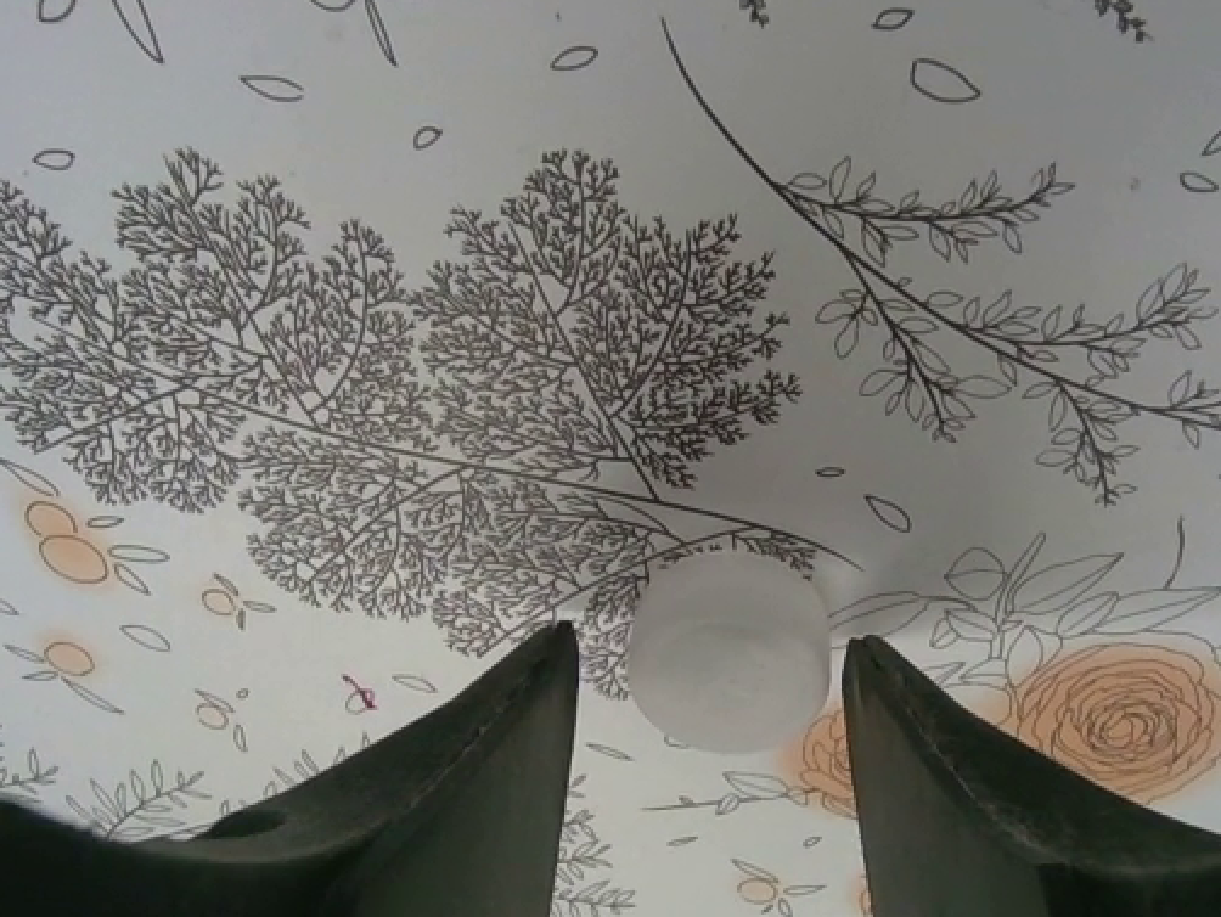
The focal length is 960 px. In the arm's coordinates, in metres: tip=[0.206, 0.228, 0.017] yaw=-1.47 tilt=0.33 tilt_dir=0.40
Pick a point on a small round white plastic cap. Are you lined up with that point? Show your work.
Small round white plastic cap: pixel (728, 640)
Going straight down, the gripper lands at: (708, 651)
Gap right in the picture ≈ 0.004 m
Gap up in the picture ≈ 0.006 m
Picture right, in the arm's axes = (cos(yaw), sin(yaw)) = (cos(-1.47), sin(-1.47)) = (0.101, -0.995)
Picture up, in the arm's axes = (-sin(yaw), cos(yaw)) = (0.995, 0.101)
Move = gap right × picture right + gap up × picture up = 0.004 × (0.101, -0.995) + 0.006 × (0.995, 0.101) = (0.006, -0.003) m
Target = tip + move = (0.206, 0.228) + (0.006, -0.003) = (0.212, 0.225) m
Distance to move = √(0.006² + (-0.003)²) = 0.007 m
Lined up (within 0.02 m)? 0.007 < 0.02, so yes
